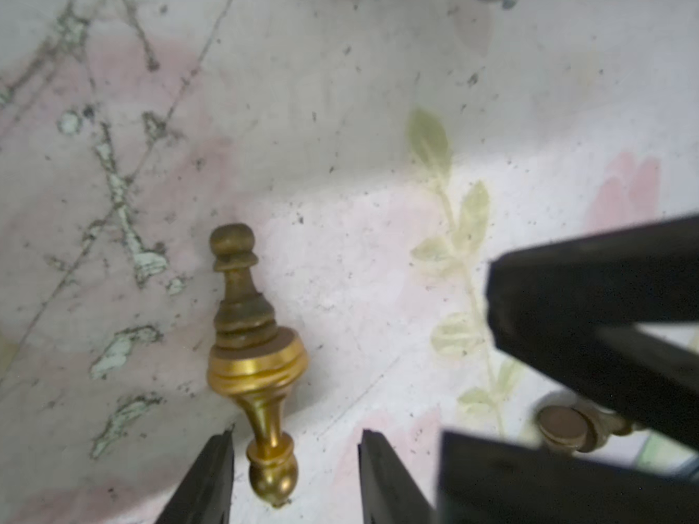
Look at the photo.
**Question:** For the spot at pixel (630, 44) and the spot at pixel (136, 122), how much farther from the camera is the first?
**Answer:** 0.07 m.

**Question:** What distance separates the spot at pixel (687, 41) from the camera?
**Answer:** 0.16 m.

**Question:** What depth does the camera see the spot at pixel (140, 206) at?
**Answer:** 0.08 m.

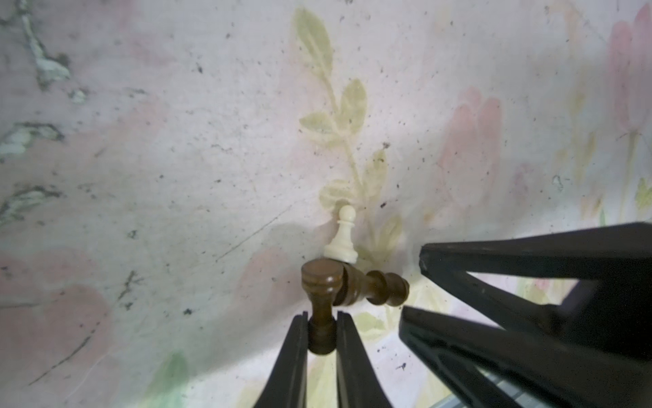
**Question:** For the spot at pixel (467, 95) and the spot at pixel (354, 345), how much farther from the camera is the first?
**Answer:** 0.06 m.

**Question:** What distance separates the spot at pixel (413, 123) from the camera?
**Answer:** 0.12 m.

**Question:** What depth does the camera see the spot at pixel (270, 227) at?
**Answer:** 0.10 m.

